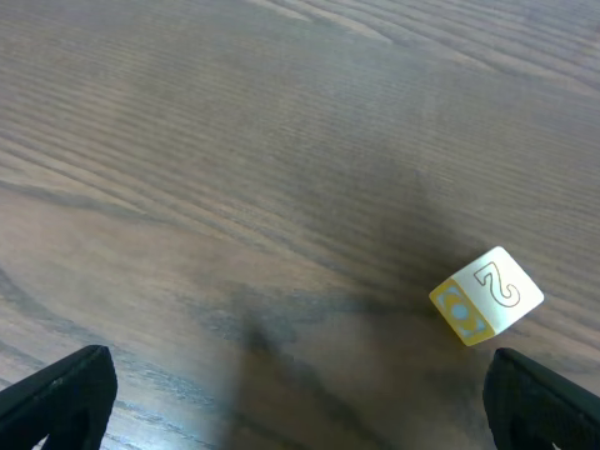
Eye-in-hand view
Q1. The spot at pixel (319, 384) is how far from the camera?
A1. Depth: 18.2 cm.

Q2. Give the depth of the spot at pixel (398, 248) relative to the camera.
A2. Depth: 21.4 cm.

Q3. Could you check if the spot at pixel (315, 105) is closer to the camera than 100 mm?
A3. No

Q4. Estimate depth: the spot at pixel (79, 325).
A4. It's 18.7 cm away.

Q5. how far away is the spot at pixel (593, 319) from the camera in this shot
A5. 20.3 cm from the camera.

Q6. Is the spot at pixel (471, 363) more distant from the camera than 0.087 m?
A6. Yes

